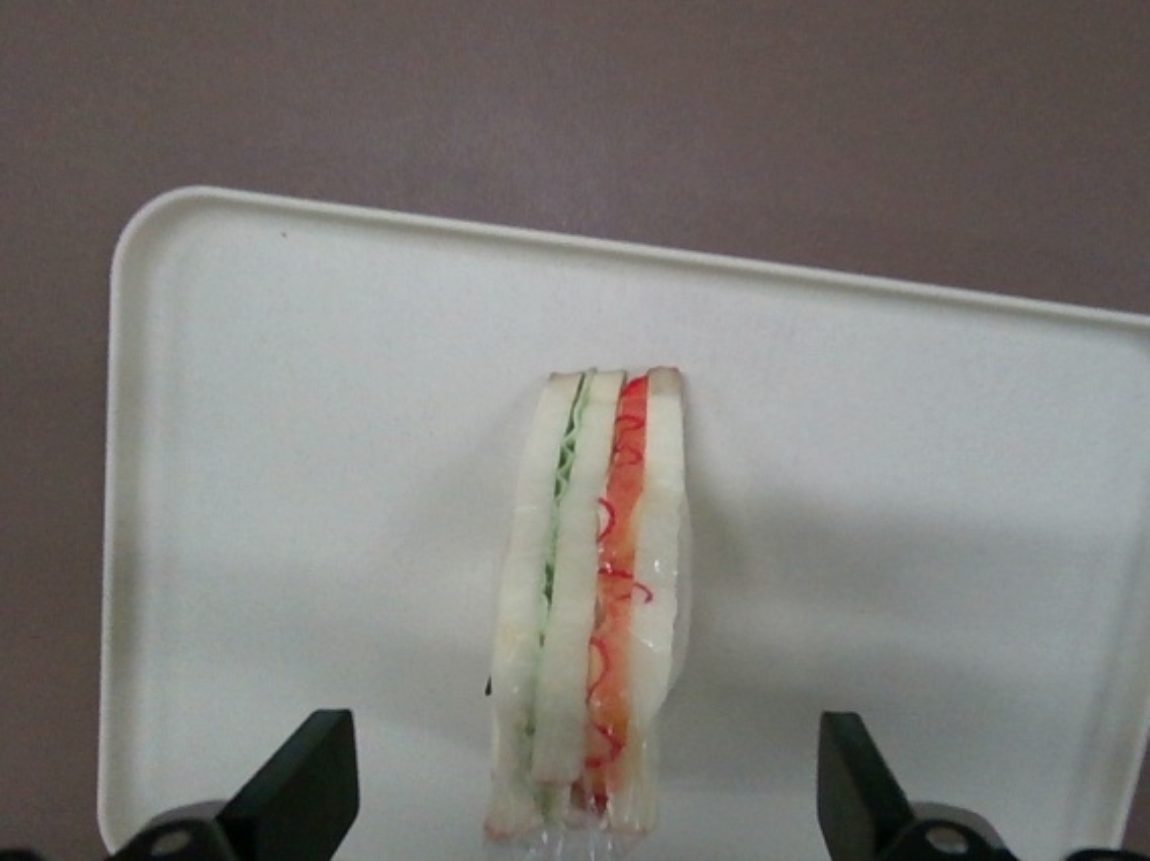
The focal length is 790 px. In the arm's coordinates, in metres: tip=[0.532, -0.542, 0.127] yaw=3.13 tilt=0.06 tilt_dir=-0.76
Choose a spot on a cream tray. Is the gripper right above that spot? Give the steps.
Cream tray: at (952, 502)
Going straight down, the gripper lands at: (610, 656)
Error right in the image ≈ 0.115 m
Error up in the image ≈ 0.024 m
Image right, in the arm's axes = (cos(yaw), sin(yaw)) = (cos(3.13), sin(3.13)) = (-1.000, 0.012)
Image up, in the arm's axes = (-sin(yaw), cos(yaw)) = (-0.012, -1.000)
Move = error right × image right + error up × image up = 0.115 × (-1.000, 0.012) + 0.024 × (-0.012, -1.000) = (-0.115, -0.023) m
Goal = tip + move = (0.532, -0.542) + (-0.115, -0.023) = (0.417, -0.565) m
Length of the move = √((-0.115)² + (-0.023)²) = 0.117 m
Lined up (within 0.02 m)? 0.117 ≥ 0.02, so no
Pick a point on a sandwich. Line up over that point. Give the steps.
Sandwich: at (589, 625)
Going straight down, the gripper lands at: (610, 656)
Error right in the image ≈ -0.006 m
Error up in the image ≈ 0.007 m
Image right, in the arm's axes = (cos(yaw), sin(yaw)) = (cos(3.13), sin(3.13)) = (-1.000, 0.012)
Image up, in the arm's axes = (-sin(yaw), cos(yaw)) = (-0.012, -1.000)
Move = error right × image right + error up × image up = -0.006 × (-1.000, 0.012) + 0.007 × (-0.012, -1.000) = (0.006, -0.007) m
Goal = tip + move = (0.532, -0.542) + (0.006, -0.007) = (0.538, -0.549) m
Length of the move = √(0.006² + (-0.007)²) = 0.009 m
Lined up before the move (within 0.02 m)? 0.009 < 0.02, so yes
